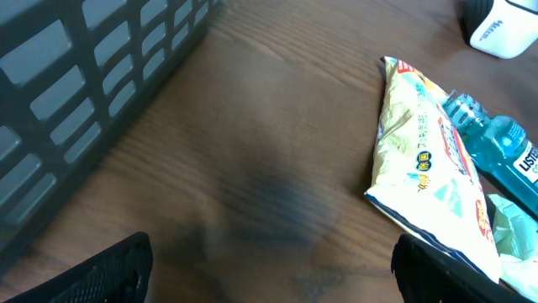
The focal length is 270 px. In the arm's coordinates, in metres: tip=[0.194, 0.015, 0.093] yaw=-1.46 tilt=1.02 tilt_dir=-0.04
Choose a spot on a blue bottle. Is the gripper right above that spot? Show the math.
Blue bottle: pixel (503, 152)
Spot straight below the gripper: (230, 279)
Offset right in the image ≈ 0.250 m
Offset up in the image ≈ 0.118 m
Image right, in the arm's axes = (cos(yaw), sin(yaw)) = (cos(-1.46), sin(-1.46)) = (0.111, -0.994)
Image up, in the arm's axes = (-sin(yaw), cos(yaw)) = (0.994, 0.111)
Move = offset right × image right + offset up × image up = 0.250 × (0.111, -0.994) + 0.118 × (0.994, 0.111) = (0.145, -0.235) m
New position = tip + move = (0.194, 0.015) + (0.145, -0.235) = (0.339, -0.220) m
Length of the move = √(0.145² + (-0.235)²) = 0.276 m
Lined up (within 0.02 m)? 0.276 ≥ 0.02, so no
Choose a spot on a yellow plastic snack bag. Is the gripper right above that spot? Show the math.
Yellow plastic snack bag: pixel (424, 192)
Spot straight below the gripper: (230, 279)
Offset right in the image ≈ 0.132 m
Offset up in the image ≈ 0.060 m
Image right, in the arm's axes = (cos(yaw), sin(yaw)) = (cos(-1.46), sin(-1.46)) = (0.111, -0.994)
Image up, in the arm's axes = (-sin(yaw), cos(yaw)) = (0.994, 0.111)
Move = offset right × image right + offset up × image up = 0.132 × (0.111, -0.994) + 0.060 × (0.994, 0.111) = (0.074, -0.125) m
New position = tip + move = (0.194, 0.015) + (0.074, -0.125) = (0.268, -0.110) m
Length of the move = √(0.074² + (-0.125)²) = 0.145 m
Lined up (within 0.02 m)? 0.145 ≥ 0.02, so no
